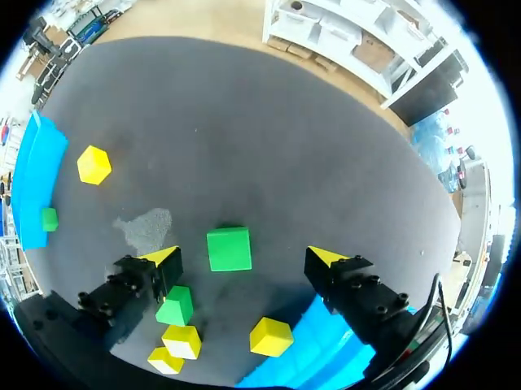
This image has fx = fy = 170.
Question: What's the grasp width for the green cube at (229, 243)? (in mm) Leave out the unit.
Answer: 28

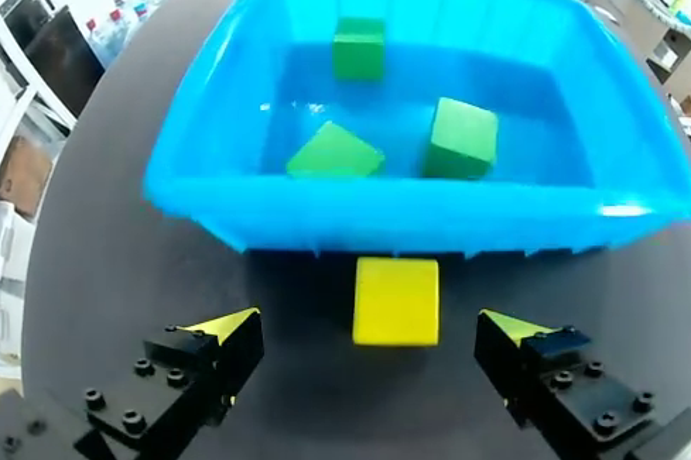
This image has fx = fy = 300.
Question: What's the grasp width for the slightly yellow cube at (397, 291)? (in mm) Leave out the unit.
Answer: 29

